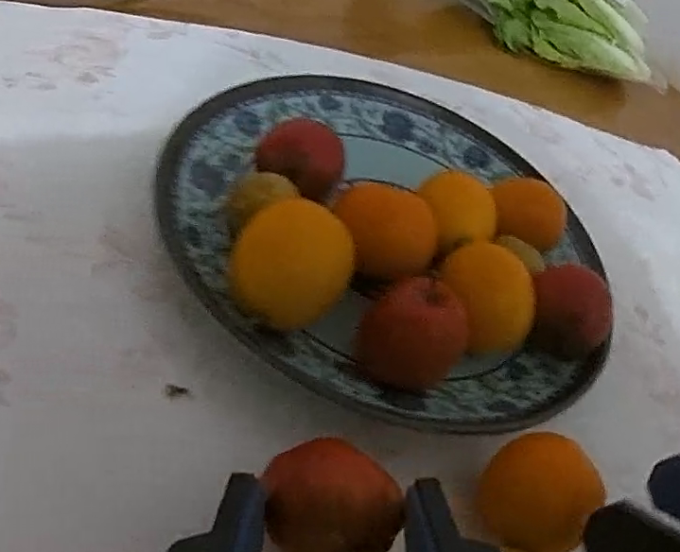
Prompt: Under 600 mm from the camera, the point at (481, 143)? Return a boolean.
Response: true

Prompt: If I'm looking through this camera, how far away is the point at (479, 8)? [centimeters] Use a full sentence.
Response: In this image, the depth of the point at (479, 8) is roughly 44.0 cm.

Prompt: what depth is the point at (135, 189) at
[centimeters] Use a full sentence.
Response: The z-distance from the camera to the point at (135, 189) is 19.8 cm.

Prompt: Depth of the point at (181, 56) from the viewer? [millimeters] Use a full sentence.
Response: Seen from the camera, the point at (181, 56) lies at a depth of 276 mm.

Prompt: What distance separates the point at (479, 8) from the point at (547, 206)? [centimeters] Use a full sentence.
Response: The Euclidean distance from the point at (479, 8) to the point at (547, 206) measures 30.3 cm.

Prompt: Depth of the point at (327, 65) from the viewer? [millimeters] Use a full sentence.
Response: Measured from the camera, the point at (327, 65) is 314 mm away.

